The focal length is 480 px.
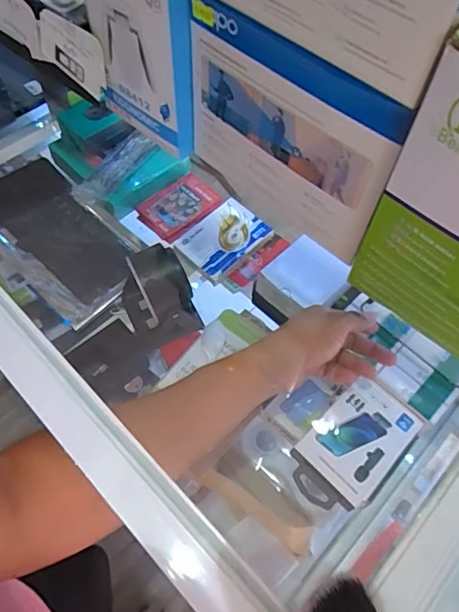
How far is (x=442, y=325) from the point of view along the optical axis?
1.118 feet

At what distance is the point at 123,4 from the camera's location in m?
0.352

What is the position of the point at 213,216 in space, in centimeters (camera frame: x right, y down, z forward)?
(-2.5, -13.3, 70.1)

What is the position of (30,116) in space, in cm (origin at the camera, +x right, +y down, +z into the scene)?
(-34.9, -33.2, 81.9)

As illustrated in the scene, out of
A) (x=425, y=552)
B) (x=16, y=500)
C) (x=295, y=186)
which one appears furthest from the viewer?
(x=295, y=186)

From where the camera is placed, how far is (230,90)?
359 millimetres

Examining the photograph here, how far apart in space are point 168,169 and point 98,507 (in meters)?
0.523

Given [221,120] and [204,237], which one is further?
[204,237]

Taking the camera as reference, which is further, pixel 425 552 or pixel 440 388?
pixel 440 388

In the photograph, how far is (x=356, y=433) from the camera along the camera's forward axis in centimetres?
51.8

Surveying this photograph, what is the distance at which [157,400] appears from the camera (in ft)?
1.366

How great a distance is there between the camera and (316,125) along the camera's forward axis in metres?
0.315

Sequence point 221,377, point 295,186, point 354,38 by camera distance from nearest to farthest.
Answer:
point 354,38 < point 295,186 < point 221,377

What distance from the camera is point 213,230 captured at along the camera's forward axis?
689 mm

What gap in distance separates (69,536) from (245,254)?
432 millimetres

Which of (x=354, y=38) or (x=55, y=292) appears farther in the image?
(x=55, y=292)

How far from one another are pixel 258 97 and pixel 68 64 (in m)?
0.214

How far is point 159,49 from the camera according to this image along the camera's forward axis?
0.364 metres

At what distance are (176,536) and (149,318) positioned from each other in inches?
14.30

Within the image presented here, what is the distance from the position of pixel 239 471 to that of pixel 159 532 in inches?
16.05

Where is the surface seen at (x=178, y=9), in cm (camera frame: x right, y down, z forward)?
(-3.7, -21.3, 33.4)

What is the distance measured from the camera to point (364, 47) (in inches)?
9.89

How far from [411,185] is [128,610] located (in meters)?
1.175
